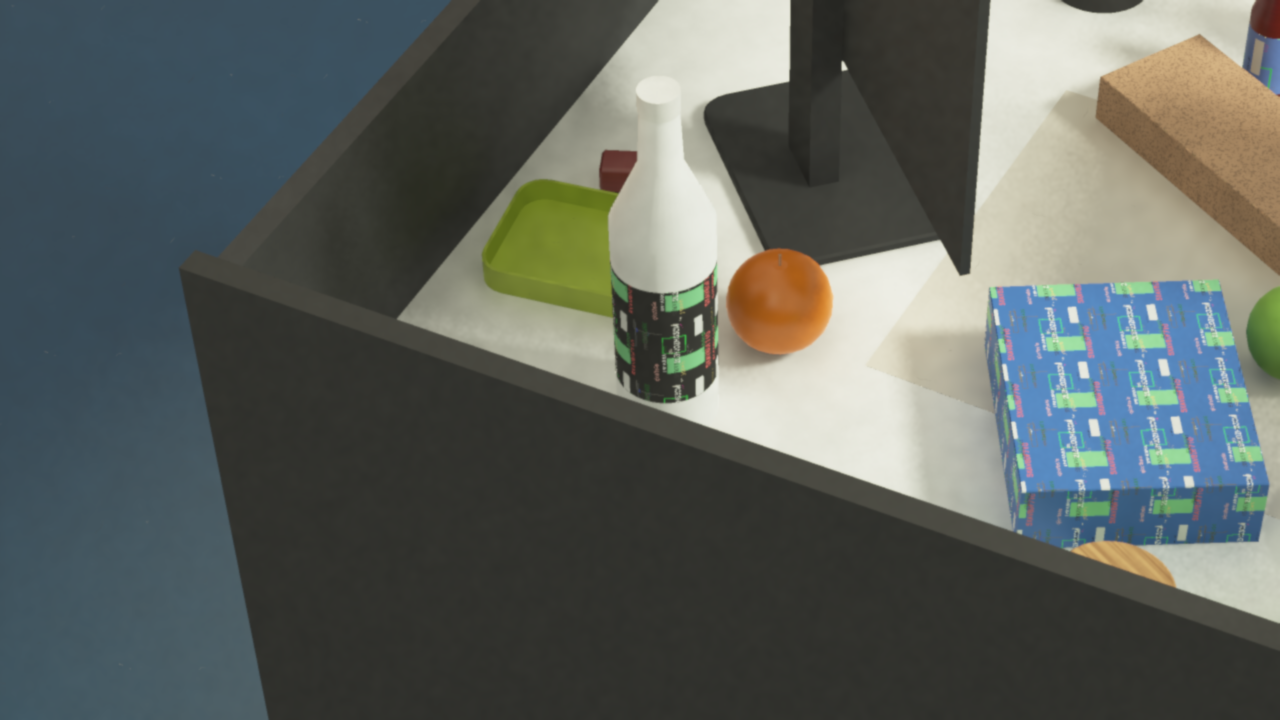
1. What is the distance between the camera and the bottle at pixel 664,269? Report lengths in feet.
6.2
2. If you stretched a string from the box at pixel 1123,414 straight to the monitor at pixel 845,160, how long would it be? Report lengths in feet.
1.3
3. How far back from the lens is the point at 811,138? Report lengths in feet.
7.1
